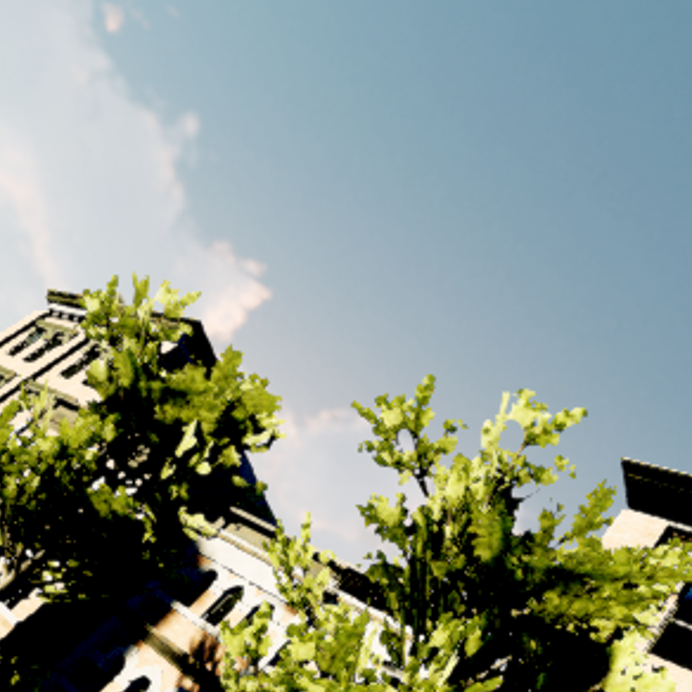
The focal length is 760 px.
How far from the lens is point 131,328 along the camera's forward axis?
1346cm

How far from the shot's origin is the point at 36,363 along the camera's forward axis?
27816mm

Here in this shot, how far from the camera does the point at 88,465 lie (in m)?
13.0

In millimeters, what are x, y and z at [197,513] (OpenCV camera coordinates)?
(-3102, 3451, 15042)

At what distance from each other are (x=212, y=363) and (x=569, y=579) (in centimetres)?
1921

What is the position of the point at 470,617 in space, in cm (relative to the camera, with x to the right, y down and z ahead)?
(145, 331, 917)

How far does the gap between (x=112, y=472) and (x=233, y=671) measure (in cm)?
503

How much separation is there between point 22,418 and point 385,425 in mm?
18764

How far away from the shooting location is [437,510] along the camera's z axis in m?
9.96

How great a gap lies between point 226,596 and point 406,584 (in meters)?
7.82

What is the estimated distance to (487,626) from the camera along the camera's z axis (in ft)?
27.7

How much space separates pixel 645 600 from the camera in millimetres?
8733

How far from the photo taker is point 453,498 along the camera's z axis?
9.96 m

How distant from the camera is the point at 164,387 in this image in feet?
43.6

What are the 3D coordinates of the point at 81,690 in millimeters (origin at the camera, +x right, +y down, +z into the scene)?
(-5719, 7425, 15166)

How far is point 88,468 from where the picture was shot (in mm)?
12052

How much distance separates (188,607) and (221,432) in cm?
501
